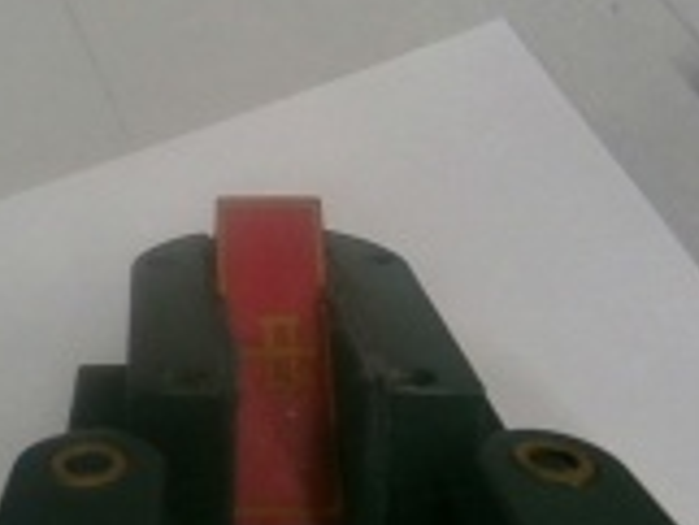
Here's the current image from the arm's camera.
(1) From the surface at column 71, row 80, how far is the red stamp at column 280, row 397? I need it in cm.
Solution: 8.6 centimetres
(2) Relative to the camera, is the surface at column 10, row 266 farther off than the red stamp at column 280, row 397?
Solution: yes
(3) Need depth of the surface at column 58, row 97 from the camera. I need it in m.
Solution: 0.150 metres
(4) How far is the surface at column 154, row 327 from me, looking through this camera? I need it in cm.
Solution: 8.5 centimetres
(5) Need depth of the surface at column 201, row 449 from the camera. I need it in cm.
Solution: 7.6 centimetres
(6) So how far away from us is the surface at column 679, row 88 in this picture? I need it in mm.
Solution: 161 millimetres
